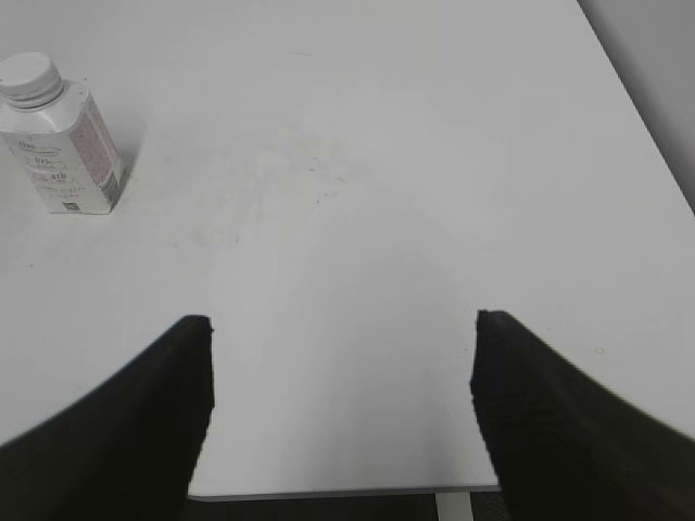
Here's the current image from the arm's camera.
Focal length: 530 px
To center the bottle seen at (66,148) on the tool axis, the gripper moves 196 mm to the left and 27 mm down.
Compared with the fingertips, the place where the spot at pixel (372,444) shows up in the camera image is lower.
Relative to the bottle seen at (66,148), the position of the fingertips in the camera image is lower.
